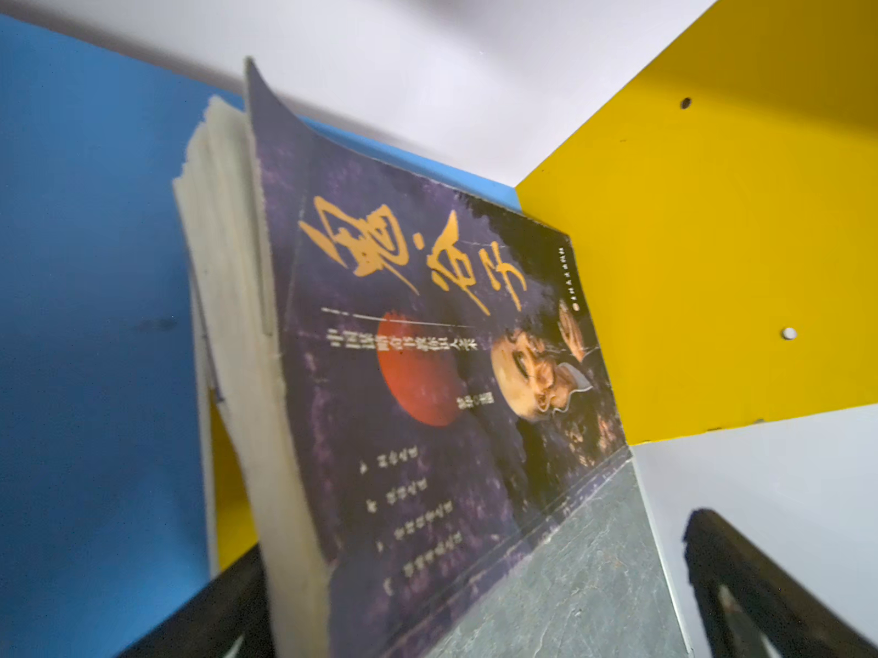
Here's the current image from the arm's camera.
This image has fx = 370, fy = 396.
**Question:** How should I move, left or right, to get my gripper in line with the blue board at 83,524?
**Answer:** Left.

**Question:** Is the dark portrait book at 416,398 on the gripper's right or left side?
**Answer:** Left.

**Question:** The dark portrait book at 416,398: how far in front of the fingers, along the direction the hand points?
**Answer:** 0.029 metres.

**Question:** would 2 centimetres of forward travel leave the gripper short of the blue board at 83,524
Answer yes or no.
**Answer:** No.

